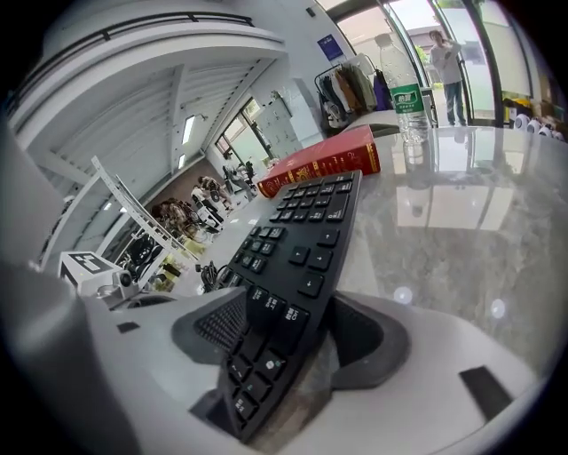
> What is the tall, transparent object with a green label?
It is a plastic bottle.
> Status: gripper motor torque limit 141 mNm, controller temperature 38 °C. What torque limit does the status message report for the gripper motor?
The reported gripper motor torque limit is 141 mNm.
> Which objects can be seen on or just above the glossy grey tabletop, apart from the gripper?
A black keyboard, a thick red book and a plastic bottle can be seen.
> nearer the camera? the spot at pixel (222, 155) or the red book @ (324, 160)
the red book @ (324, 160)
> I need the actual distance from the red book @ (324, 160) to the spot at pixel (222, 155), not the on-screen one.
6.33 meters
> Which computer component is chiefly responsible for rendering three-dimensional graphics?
The graphics processing unit
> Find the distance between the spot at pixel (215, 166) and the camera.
5.49 meters
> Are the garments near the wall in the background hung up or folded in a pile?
The garments are hung up on a rack.
